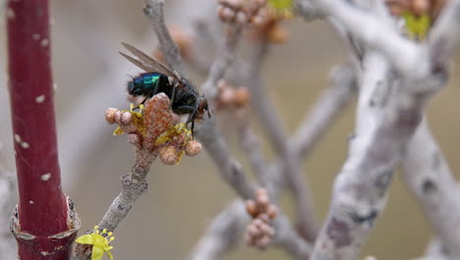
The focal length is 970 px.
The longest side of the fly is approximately 1.2 centimeters.
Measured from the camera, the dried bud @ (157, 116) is 9.2 centimeters away.
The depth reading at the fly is 10.6 centimeters.
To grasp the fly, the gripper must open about 0.5 centimeters.
